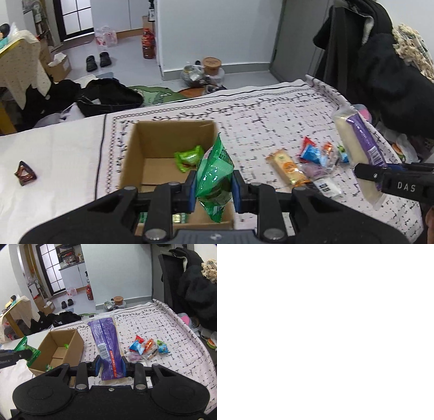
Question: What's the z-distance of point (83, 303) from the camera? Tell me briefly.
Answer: 1746mm, roughly.

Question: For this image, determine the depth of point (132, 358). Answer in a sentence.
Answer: It's about 307mm away.

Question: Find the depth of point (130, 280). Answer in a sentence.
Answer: It's roughly 1264mm from the lens.

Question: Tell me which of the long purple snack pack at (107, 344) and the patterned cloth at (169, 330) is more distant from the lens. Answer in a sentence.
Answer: The patterned cloth is further.

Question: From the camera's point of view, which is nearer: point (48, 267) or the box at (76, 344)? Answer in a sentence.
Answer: It's the box at (76, 344).

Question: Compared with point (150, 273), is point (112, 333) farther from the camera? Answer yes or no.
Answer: no

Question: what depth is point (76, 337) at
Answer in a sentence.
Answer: I'd estimate 345mm.

